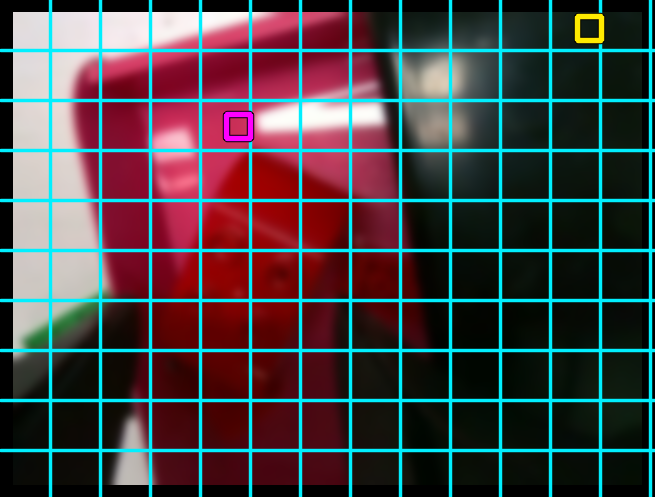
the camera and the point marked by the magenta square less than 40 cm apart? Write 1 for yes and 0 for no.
1

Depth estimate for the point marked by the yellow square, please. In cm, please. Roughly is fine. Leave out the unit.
13

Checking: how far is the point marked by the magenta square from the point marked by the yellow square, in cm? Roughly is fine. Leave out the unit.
9

